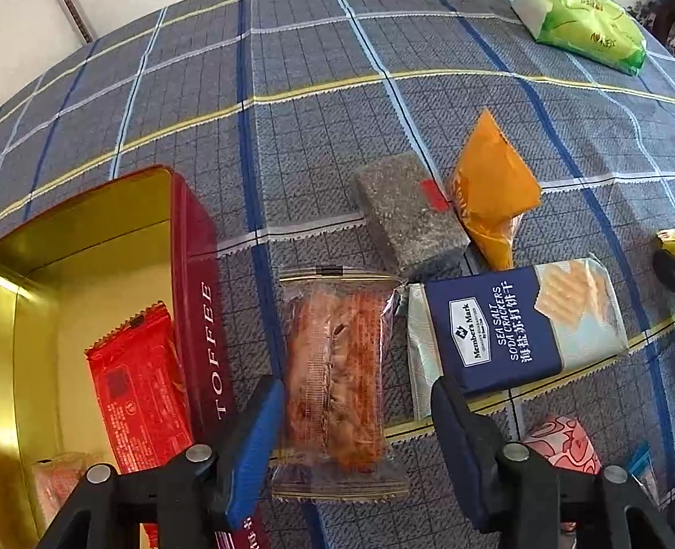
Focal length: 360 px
(1) Give the 3D distance separating the surface at (360, 271) and the surface at (405, 240). I need it in inches.
Solution: about 1.0 inches
(2) Say how much deeper the surface at (600, 181) sits than the surface at (399, 229). I need it in inches.
Solution: about 1.4 inches
(3) Please tell me the depth of the surface at (147, 247) as seen from the camera. I need it in inches.
Solution: about 7.4 inches
(4) Please estimate how far the surface at (399, 229) lies from the surface at (147, 247). I need it in inches.
Solution: about 5.7 inches
(5) From the viewpoint of this shot, is the surface at (405, 240) under 4 inches away? (Y/N)
Solution: N
